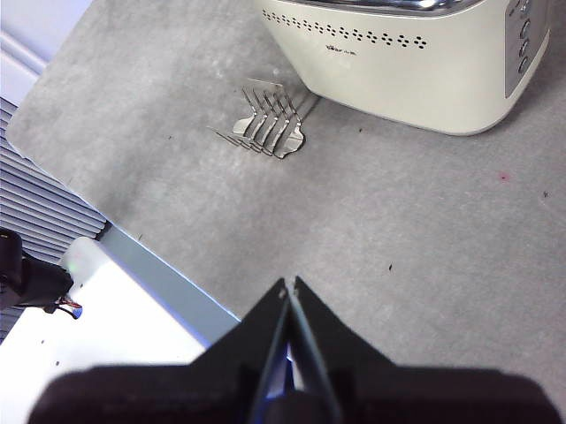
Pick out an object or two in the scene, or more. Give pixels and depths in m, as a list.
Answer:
- toaster (408,62): 0.319 m

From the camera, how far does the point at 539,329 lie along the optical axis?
0.321 m

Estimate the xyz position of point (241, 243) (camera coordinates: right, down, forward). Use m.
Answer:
(-0.058, 0.039, 0.480)

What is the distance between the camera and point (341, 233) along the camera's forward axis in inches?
16.78

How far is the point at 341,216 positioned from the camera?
434 millimetres

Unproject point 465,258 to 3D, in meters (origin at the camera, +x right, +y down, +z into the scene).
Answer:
(0.159, 0.043, 0.364)

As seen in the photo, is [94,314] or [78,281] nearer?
[94,314]

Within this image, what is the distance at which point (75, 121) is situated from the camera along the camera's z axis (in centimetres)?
74.5

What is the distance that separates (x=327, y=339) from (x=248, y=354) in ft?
0.060

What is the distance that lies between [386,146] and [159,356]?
362mm

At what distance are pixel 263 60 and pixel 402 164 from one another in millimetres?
278

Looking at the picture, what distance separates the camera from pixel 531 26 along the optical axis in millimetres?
312

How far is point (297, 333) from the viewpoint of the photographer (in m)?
0.107

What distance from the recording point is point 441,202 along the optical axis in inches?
15.41

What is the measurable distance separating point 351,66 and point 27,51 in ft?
4.415

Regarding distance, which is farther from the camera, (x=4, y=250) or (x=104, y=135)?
(x=104, y=135)

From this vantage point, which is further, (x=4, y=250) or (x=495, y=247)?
(x=4, y=250)

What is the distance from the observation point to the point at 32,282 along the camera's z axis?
51.7 cm
